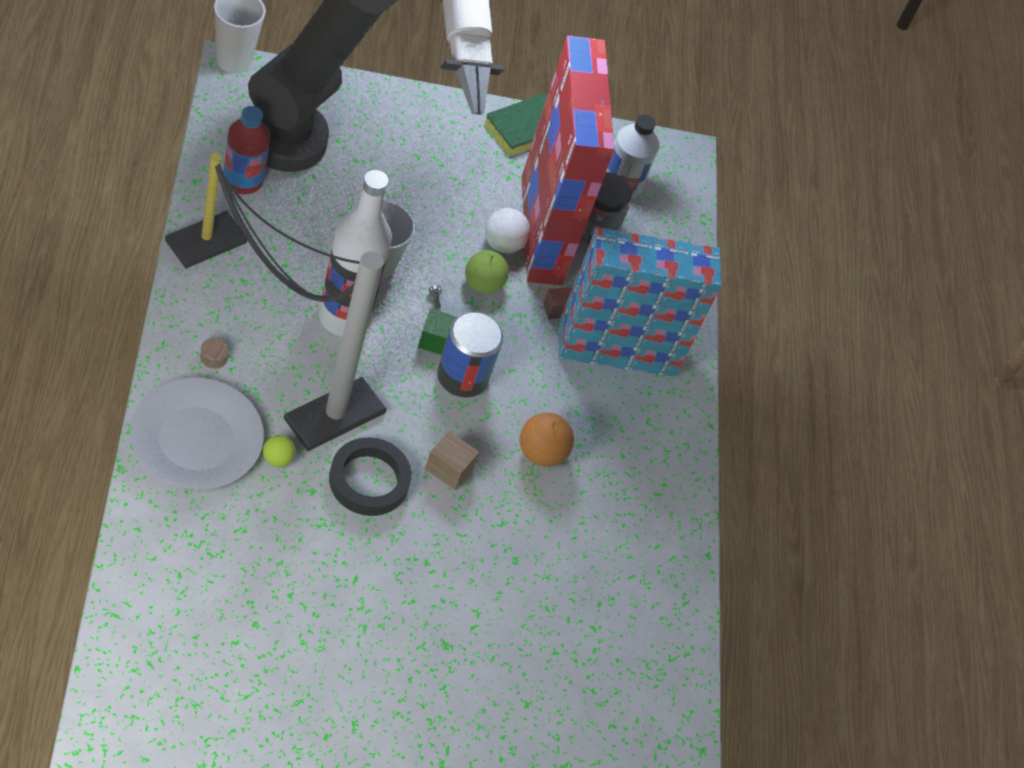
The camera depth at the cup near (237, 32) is 2.8 meters.
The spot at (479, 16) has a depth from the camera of 2.5 meters.
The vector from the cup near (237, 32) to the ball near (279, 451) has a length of 0.7 meters.
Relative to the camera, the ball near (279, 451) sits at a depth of 2.4 meters.
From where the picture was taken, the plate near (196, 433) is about 2.5 meters away.
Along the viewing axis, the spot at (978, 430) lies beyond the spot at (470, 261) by 0.9 meters.
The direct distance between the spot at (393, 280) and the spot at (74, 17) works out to 1.4 meters.
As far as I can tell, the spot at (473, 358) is 2.5 meters from the camera.
